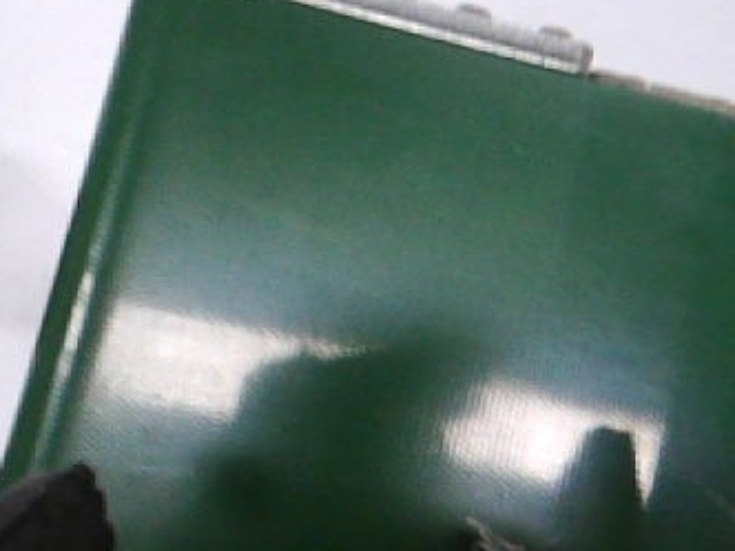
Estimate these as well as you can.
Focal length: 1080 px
Question: What distance separates the spot at column 570, row 253 from the camera in cm?
Answer: 18.3 centimetres

Question: What distance separates the spot at column 516, row 324 from the camera in cm?
Answer: 18.2 centimetres

Question: What distance separates the spot at column 583, row 324 from the camera in cm?
Answer: 18.2 centimetres

Question: What distance separates the spot at column 426, row 397 from the camera in cm?
Answer: 18.1 centimetres

Question: What distance separates the spot at column 685, row 490 from the camera in cm?
Answer: 17.8 centimetres

Question: What distance separates the spot at column 56, row 251 from the camera in cm?
Answer: 25.3 centimetres

Question: Tell me the distance from the viewpoint to the spot at column 426, row 541. Use cm.
Answer: 17.9 centimetres

Question: Distance from the spot at column 583, row 324 to the spot at column 570, row 253 in cm?
Answer: 1.2 centimetres

